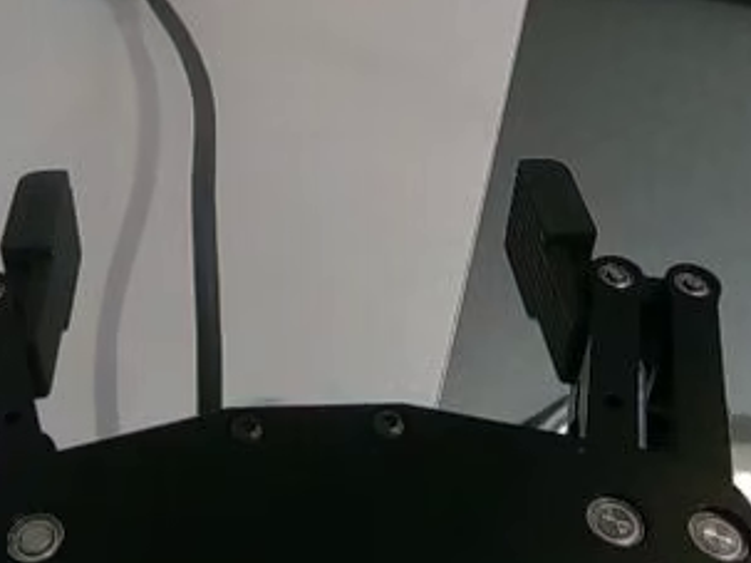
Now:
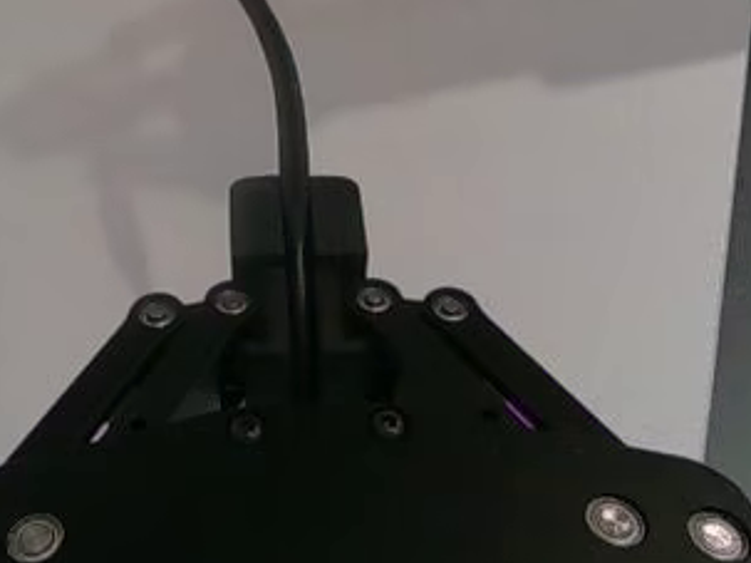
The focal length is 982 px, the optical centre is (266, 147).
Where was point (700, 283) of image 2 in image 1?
[464, 207]
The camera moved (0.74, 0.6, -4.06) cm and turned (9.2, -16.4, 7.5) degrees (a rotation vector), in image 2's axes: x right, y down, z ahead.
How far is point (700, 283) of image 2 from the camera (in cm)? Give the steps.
In image 1: (464, 207)
Lens distortion: small
With the camera's turn undone = (464, 207) rotated by (-9.2, 16.4, -7.5) degrees = (811, 334)
Disparity in x = 811 − 700 = 111 px
Pixels from centre = 811 − 266 = 545 px
Depth = (focal length × move right − pixels from centre × move ahead) ÷ disparity = (982 × 0.74 − 545 × (-4.06)) ÷ 111 = (726.68 − (-2212.7)) ÷ 111 = 2939.38 ÷ 111 = 26.5 cm
